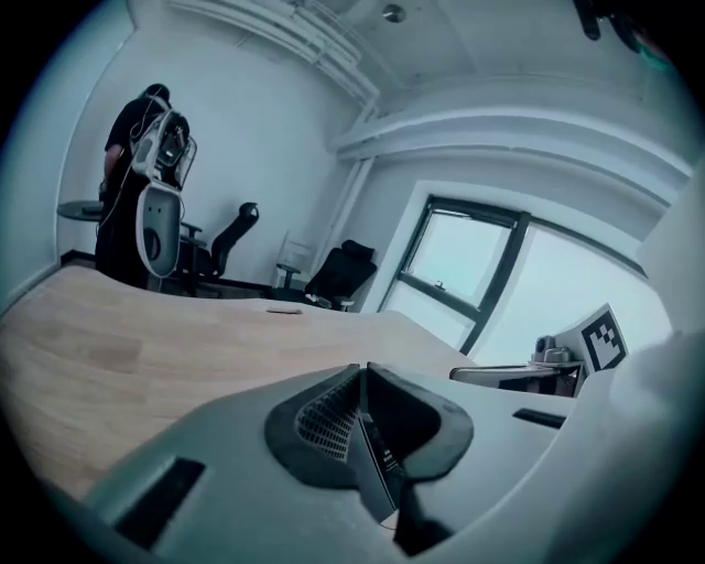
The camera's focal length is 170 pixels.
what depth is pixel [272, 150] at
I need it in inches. 55.4 in.
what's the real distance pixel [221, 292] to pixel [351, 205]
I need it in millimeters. 1730 mm.
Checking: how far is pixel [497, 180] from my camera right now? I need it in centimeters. 88.9 cm.
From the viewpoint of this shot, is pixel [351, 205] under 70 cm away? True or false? False.
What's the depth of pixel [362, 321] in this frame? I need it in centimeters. 65.3 cm.
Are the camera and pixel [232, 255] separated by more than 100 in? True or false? False.
